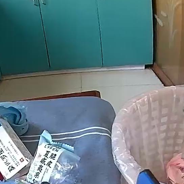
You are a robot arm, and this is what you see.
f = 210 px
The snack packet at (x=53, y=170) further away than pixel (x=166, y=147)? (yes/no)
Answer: no
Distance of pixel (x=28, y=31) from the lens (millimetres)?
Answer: 1508
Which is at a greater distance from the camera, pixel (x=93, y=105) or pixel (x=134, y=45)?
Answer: pixel (x=134, y=45)
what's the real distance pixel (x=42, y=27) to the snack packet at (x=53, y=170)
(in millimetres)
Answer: 1448
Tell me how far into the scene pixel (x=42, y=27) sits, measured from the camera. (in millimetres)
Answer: 1501
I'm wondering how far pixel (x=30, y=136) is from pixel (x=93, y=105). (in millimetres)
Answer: 139
